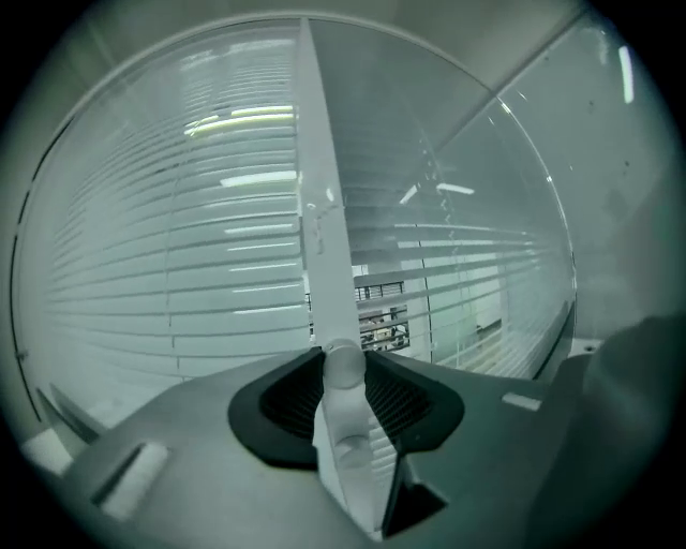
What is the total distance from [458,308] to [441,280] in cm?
4.4

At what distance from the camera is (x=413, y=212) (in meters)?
0.166

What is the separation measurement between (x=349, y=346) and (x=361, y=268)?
69mm

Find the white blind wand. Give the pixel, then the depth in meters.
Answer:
(345, 367), 0.099 meters

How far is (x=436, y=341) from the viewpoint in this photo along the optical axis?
15.5 centimetres

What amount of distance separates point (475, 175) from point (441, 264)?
0.207 meters

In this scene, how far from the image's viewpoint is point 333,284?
11.1 centimetres

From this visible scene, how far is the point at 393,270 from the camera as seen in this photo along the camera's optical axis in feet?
0.496

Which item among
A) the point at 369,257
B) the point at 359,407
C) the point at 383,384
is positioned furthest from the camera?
the point at 369,257

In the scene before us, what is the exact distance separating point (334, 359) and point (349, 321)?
2.8 centimetres

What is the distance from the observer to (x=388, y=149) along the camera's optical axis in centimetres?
17.1

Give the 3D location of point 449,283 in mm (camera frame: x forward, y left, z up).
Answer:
(167, -123, -14)

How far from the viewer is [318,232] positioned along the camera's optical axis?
112mm

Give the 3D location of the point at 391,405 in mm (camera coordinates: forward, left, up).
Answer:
(68, -26, -70)

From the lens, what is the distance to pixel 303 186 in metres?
0.114

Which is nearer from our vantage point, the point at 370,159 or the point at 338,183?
the point at 338,183

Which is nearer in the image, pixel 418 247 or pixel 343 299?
pixel 343 299

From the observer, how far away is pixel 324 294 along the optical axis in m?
0.109
